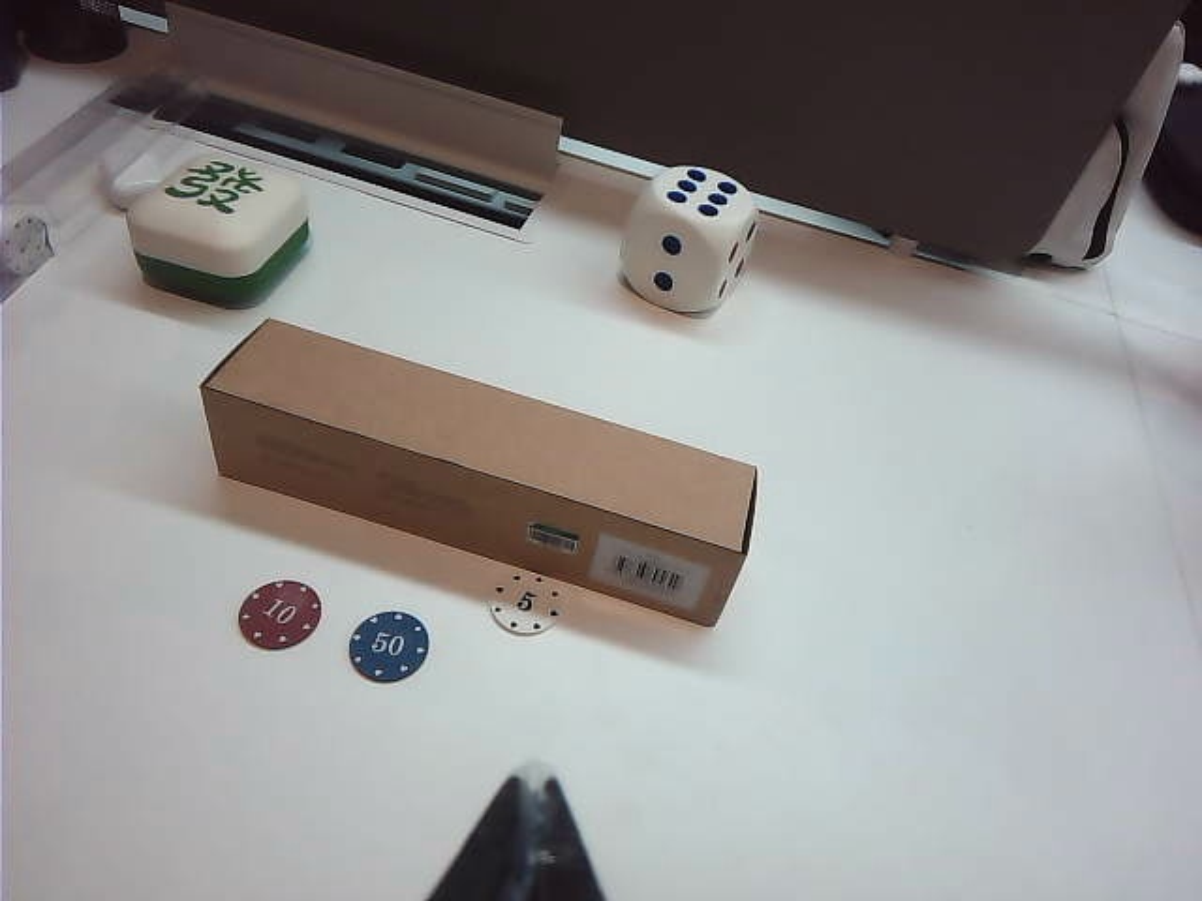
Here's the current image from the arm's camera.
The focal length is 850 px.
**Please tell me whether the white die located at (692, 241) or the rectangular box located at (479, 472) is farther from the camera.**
The white die

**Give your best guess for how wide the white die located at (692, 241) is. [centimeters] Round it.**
Approx. 10 cm

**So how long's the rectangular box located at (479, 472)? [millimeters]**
Approx. 290 mm

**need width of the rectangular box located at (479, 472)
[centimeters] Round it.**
Approx. 9 cm

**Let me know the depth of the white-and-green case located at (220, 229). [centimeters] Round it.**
Approx. 54 cm

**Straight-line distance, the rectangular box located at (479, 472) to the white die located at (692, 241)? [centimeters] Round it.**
Approx. 28 cm

